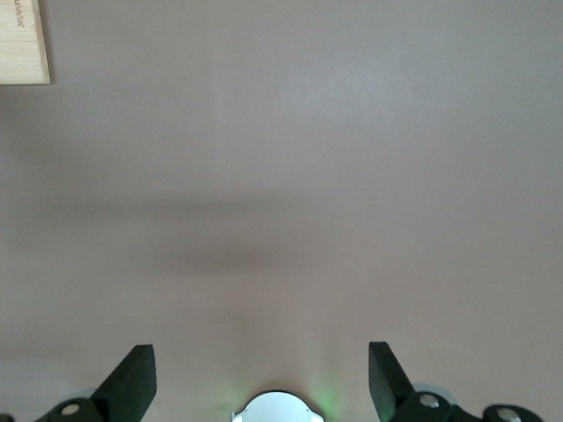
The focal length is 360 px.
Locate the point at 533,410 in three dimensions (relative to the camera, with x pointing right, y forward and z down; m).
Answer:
(0.514, 0.720, 0.407)

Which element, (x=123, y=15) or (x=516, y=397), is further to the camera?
(x=516, y=397)

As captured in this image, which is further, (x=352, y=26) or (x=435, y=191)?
(x=435, y=191)

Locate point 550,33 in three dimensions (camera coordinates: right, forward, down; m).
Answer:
(0.427, 0.571, -0.282)

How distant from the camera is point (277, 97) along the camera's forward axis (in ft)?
2.001

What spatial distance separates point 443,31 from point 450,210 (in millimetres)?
296

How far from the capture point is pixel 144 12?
0.590 m

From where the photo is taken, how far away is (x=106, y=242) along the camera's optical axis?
2.231 feet

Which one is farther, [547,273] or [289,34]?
[547,273]

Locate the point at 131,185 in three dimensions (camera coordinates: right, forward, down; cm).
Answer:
(-26.8, 65.4, -4.6)

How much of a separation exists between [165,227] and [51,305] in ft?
0.957

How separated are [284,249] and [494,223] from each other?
379 mm

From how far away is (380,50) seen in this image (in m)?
0.587

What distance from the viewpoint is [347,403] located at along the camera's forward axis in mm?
735

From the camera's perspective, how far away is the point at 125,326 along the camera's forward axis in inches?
28.25

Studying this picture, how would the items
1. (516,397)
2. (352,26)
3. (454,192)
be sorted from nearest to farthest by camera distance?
(352,26), (454,192), (516,397)

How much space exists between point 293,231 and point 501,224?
0.374m

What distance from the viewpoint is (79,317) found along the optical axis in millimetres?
717

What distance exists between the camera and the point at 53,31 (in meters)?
0.602

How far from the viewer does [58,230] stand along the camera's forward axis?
679 mm

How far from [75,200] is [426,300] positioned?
2.223 ft

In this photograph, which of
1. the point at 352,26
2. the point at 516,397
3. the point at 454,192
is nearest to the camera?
the point at 352,26

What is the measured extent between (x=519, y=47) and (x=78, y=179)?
0.780 m
